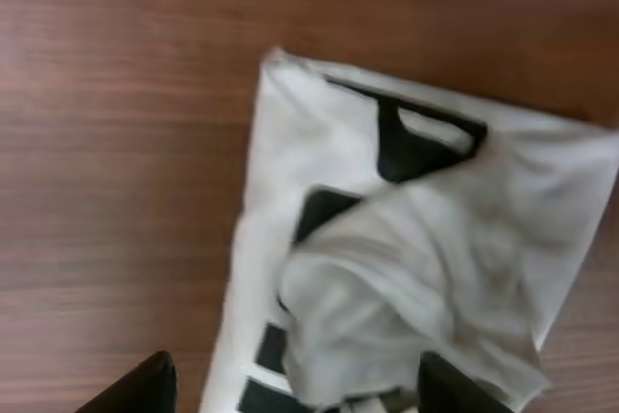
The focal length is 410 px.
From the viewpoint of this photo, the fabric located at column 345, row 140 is 6in away.
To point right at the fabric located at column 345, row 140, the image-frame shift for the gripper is up.
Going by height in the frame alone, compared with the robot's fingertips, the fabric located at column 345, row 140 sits higher.
